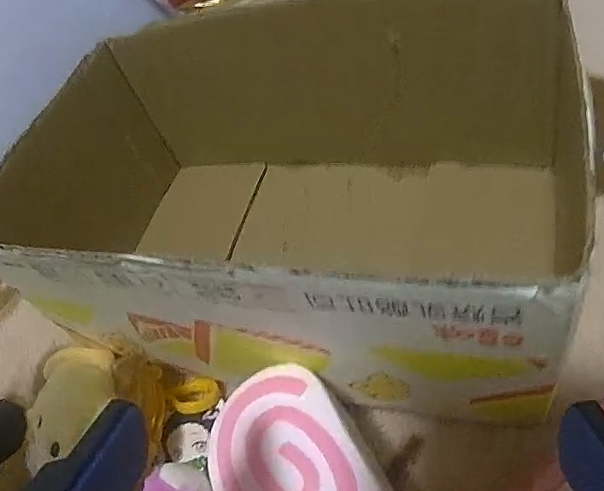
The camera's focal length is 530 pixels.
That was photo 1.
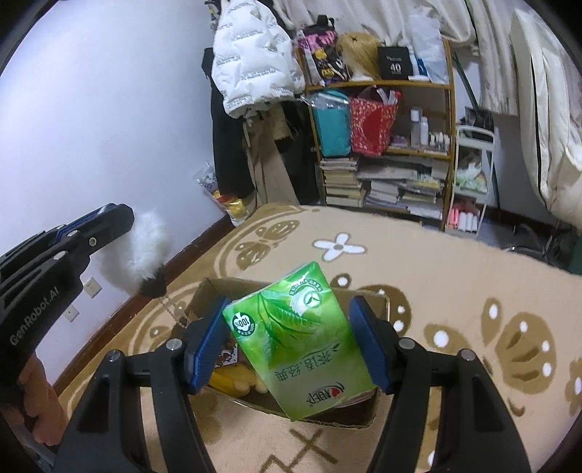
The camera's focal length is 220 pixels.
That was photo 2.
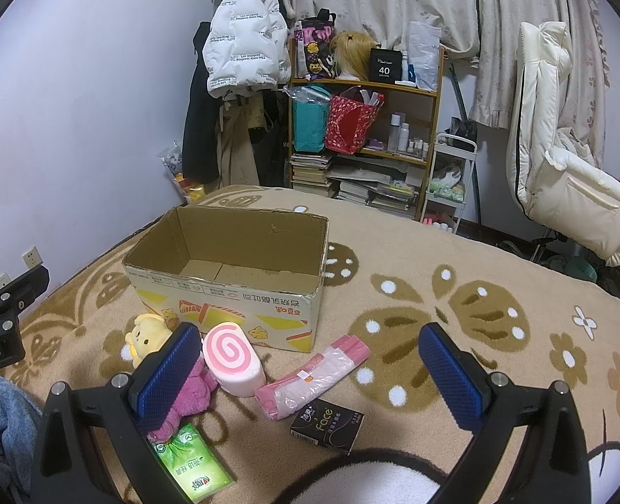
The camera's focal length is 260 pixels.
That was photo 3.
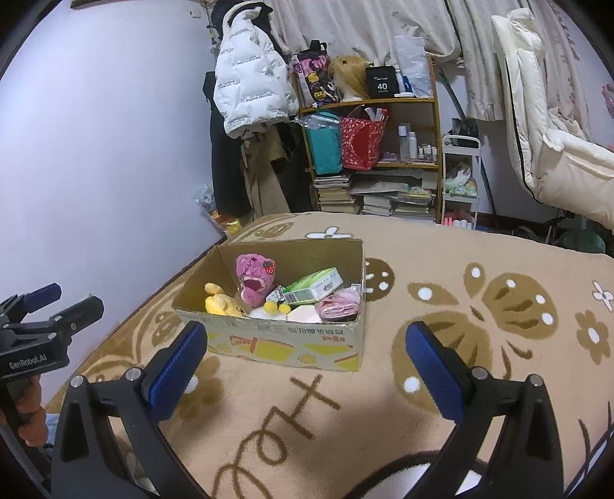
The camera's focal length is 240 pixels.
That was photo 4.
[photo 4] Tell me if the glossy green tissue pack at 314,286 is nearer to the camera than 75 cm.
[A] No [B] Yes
[B]
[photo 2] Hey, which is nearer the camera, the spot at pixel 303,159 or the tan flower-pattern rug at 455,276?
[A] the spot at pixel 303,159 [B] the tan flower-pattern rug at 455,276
[B]
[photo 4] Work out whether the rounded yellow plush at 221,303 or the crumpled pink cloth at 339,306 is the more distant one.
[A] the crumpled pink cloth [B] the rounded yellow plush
[B]
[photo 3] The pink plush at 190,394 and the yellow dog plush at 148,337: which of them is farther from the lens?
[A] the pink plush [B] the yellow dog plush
[B]
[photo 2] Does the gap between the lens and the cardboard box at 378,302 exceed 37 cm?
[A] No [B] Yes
[A]
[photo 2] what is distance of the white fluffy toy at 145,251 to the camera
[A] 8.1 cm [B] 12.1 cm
[B]
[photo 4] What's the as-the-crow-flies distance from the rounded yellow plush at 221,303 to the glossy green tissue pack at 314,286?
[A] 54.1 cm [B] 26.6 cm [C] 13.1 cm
[C]
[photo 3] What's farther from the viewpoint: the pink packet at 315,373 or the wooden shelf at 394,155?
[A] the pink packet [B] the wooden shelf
[B]
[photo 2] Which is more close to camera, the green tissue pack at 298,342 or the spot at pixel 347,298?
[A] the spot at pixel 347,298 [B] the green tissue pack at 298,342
[B]
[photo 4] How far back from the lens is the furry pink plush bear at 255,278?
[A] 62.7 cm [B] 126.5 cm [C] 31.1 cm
[C]
